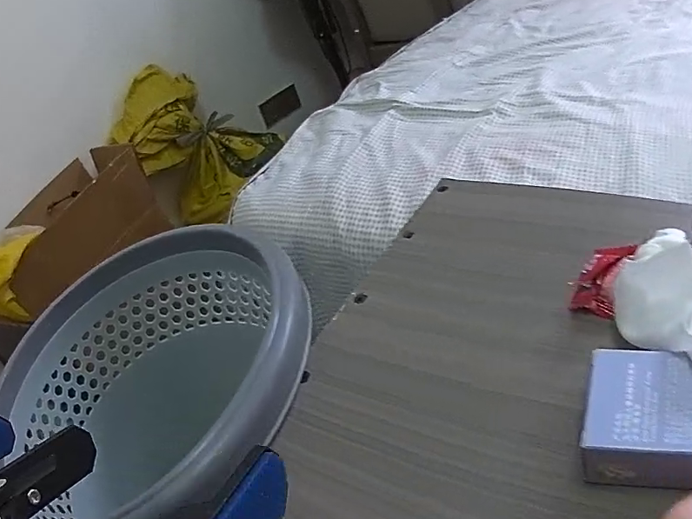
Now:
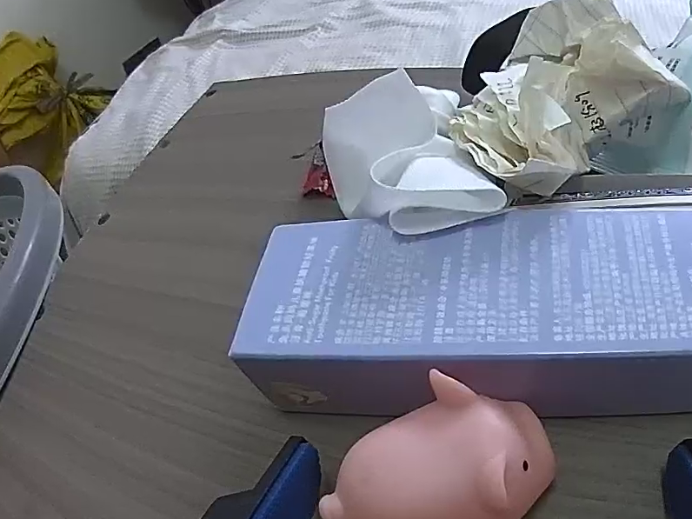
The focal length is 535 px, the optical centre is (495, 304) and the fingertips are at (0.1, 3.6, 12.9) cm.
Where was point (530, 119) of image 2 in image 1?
out of view
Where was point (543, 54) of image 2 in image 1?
out of view
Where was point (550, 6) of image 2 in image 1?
out of view
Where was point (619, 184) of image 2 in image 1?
out of view
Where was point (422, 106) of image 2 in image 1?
out of view
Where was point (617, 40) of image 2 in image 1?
out of view
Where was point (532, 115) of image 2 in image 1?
out of view
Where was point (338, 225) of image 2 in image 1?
[645, 355]
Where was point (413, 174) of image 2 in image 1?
out of view
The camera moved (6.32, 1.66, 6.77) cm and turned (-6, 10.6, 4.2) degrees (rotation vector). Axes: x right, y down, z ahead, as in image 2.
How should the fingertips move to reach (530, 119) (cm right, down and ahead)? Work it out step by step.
Match in image 1: out of view, so can't triangulate
Depth by eye: about 14.4 cm
Right of the camera: about 1.0 cm
Down from the camera: about -5.2 cm
Offset = (right, down, depth) - fingertips = (1.0, -5.2, 14.4) - (0.1, 3.6, 12.9) = (0.9, -8.8, 1.5) cm
Would closing now pinch that exact spot? no
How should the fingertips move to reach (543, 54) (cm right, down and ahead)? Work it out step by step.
Match in image 1: out of view, so can't triangulate
Depth by eye: about 17.1 cm
Right of the camera: about 1.7 cm
Down from the camera: about -8.7 cm
Offset = (right, down, depth) - fingertips = (1.7, -8.7, 17.1) - (0.1, 3.6, 12.9) = (1.6, -12.3, 4.2) cm
Would closing now pinch that exact spot? no
